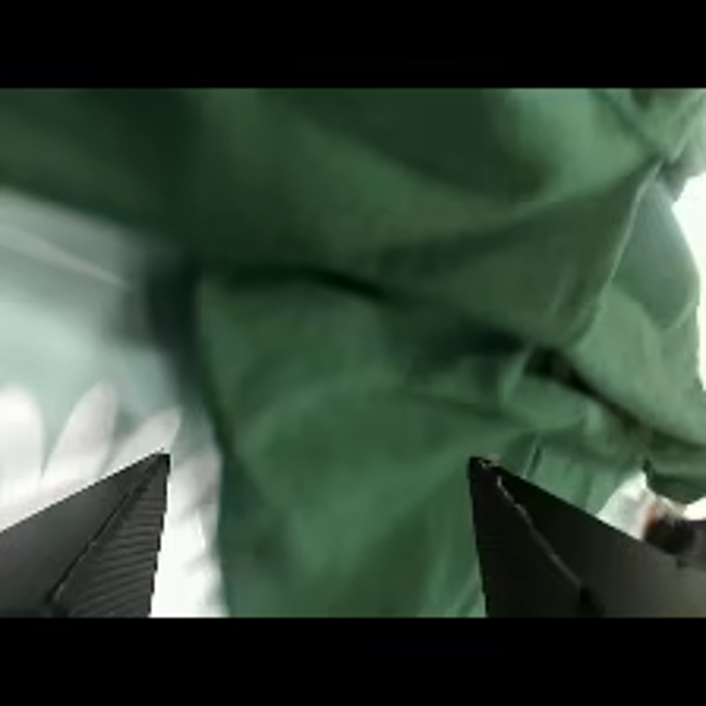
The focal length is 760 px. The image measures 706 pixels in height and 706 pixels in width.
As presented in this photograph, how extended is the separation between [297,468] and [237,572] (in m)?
0.04

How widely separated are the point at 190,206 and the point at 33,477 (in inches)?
2.67

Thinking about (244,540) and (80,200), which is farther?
(244,540)

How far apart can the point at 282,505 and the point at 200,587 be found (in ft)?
0.11

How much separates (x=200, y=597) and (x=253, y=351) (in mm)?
76

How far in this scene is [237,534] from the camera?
220 millimetres

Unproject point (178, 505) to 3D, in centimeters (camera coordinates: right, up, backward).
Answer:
(-4.0, -3.7, -20.1)

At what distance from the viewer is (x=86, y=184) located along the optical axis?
14.7cm

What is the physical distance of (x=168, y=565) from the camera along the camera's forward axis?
205 mm

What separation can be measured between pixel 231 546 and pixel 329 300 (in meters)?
0.08

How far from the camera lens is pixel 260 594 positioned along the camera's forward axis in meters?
0.24

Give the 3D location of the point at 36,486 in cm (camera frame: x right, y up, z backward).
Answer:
(-6.3, -2.6, -16.2)

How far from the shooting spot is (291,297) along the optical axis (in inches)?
8.13

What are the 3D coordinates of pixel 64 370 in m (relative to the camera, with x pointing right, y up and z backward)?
(-0.056, -0.001, -0.160)

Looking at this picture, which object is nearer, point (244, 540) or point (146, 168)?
point (146, 168)

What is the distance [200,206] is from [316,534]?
0.386ft

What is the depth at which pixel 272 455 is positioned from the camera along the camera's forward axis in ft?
0.71

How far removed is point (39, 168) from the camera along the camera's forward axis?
0.14m

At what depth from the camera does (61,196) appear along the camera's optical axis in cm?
14.4

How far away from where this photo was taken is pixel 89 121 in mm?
143

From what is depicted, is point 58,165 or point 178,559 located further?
point 178,559
